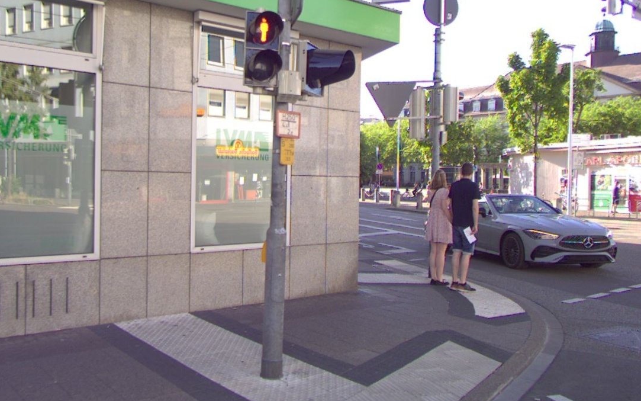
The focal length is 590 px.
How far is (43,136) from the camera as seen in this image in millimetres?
5250

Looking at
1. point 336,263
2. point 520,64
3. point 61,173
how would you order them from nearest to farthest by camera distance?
point 61,173
point 336,263
point 520,64

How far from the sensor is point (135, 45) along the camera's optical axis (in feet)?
19.2

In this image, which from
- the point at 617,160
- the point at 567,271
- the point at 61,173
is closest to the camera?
the point at 61,173

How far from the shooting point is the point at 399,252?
13.7 metres

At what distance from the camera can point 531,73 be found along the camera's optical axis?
27.6 metres

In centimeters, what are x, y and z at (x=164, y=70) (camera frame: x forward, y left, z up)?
(608, 166, 134)

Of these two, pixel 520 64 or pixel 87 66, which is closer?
pixel 87 66

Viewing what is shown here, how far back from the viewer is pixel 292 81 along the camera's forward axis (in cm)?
449

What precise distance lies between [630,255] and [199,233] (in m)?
10.7

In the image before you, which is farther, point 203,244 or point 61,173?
point 203,244

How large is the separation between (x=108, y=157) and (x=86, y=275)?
1.15 m

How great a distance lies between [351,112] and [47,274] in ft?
14.8

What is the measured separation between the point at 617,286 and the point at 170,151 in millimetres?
7195

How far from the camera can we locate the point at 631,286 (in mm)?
9793

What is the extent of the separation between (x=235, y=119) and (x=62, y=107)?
2.09 m

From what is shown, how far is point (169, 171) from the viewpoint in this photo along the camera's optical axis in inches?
243

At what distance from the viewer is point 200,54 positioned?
636 centimetres

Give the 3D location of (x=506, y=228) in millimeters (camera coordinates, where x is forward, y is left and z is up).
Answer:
(12272, -3571, -520)

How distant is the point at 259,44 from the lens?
4.38 metres

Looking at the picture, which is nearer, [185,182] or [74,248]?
[74,248]

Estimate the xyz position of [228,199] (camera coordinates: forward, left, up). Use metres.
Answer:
(6.76, 1.08, 0.00)

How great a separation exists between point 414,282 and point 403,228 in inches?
444
